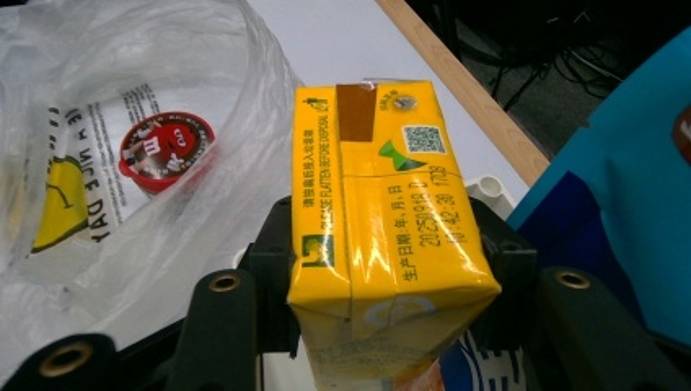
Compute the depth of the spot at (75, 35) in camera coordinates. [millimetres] 306 mm
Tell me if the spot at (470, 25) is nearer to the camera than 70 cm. no
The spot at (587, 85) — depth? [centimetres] 150.3 cm
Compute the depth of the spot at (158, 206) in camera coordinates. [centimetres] 20.6 cm
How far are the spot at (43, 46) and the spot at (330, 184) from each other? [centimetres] 37.5 cm
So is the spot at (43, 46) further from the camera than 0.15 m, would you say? yes
